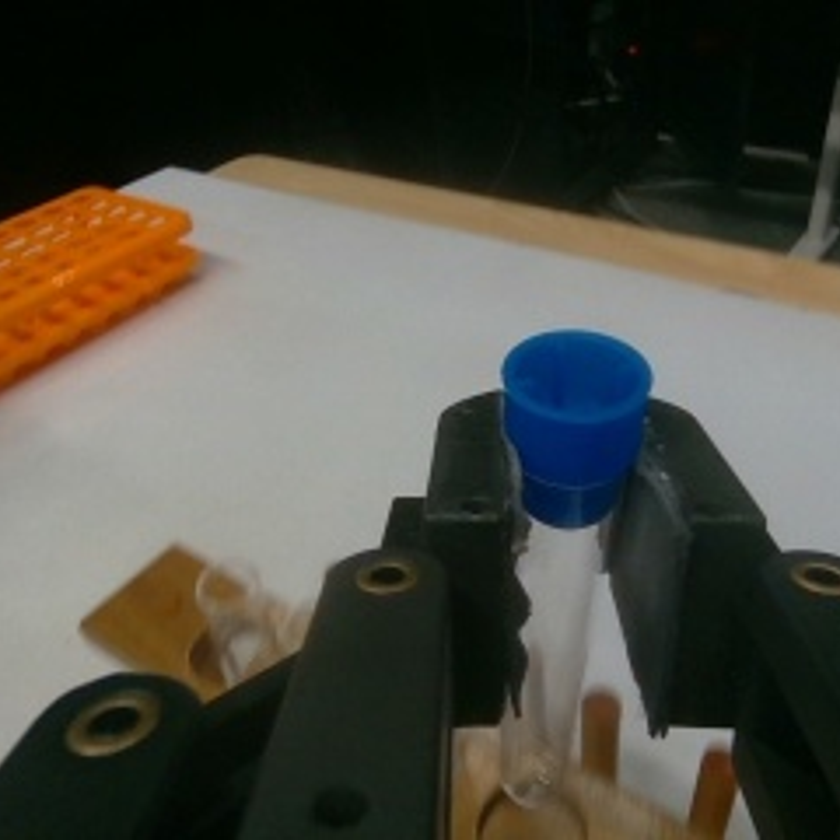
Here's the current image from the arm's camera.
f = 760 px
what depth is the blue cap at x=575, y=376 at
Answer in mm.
Around 94 millimeters.

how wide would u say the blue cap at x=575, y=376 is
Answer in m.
About 0.016 meters.

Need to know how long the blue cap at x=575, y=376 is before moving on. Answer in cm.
Looks like 2.4 centimeters.

